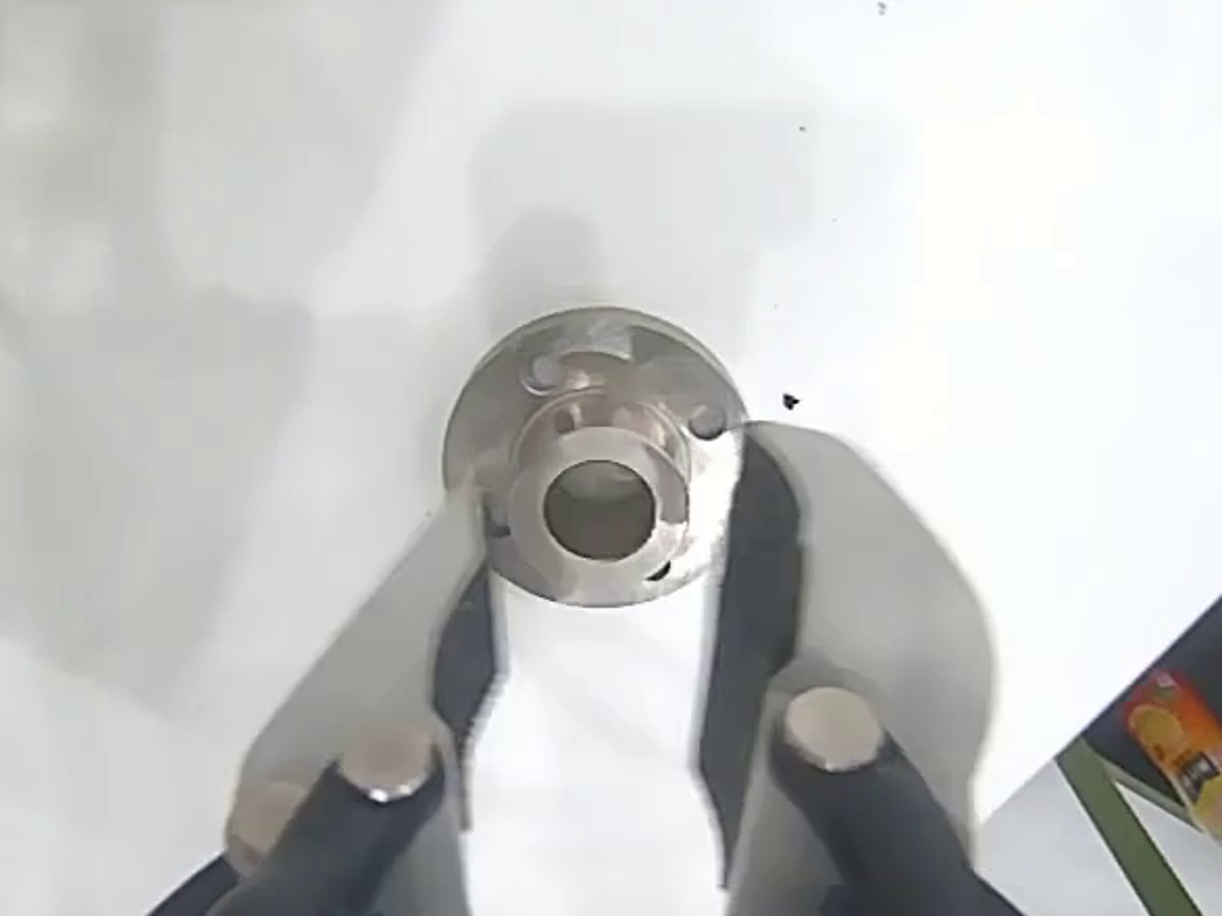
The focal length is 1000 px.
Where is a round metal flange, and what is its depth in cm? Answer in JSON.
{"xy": [598, 434], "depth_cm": 15.6}
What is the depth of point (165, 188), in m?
0.16
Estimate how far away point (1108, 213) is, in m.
0.16
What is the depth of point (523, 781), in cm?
21.6
